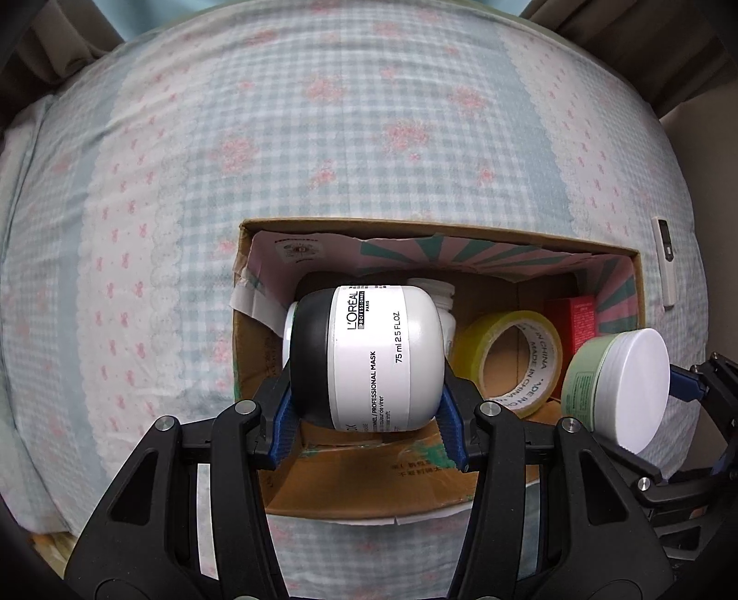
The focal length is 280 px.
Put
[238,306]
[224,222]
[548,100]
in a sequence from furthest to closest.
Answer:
[548,100] > [224,222] > [238,306]

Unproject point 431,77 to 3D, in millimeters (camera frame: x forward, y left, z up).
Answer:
(270, -77, 249)

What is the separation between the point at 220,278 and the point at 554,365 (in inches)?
11.94

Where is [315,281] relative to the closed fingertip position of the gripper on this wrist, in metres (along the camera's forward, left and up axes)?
(0.094, 0.042, 0.036)

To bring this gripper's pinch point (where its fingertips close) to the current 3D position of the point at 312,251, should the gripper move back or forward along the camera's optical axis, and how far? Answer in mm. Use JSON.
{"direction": "forward", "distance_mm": 47}

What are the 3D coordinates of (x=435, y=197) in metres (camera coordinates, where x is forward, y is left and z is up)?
(0.251, -0.063, 0.080)

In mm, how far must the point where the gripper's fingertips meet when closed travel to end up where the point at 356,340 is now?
57

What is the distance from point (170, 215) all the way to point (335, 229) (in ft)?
0.652

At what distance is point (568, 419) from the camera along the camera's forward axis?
6.2 cm

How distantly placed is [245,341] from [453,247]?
133 millimetres

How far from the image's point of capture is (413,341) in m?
0.078

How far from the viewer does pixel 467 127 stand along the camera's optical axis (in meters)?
0.264

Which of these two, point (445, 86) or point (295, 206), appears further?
point (445, 86)

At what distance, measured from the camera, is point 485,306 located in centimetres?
24.0

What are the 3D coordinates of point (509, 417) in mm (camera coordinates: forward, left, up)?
(69, -41, -39)

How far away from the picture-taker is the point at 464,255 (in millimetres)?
188

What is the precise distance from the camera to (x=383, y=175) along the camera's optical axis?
0.815 ft

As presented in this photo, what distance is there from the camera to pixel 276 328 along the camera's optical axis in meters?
0.172

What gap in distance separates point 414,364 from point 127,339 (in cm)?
28.8

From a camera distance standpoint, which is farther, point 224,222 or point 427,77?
point 427,77

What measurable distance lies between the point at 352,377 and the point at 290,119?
0.883 ft

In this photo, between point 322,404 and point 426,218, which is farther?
point 426,218

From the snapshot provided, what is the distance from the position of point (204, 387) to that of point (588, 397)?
11.22 inches

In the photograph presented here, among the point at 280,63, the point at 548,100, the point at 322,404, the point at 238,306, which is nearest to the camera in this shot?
the point at 322,404

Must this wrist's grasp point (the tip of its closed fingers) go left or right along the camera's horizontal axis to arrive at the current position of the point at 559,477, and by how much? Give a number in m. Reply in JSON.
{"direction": "right", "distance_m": 0.049}

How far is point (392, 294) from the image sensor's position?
0.089m

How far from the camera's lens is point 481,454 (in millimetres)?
60
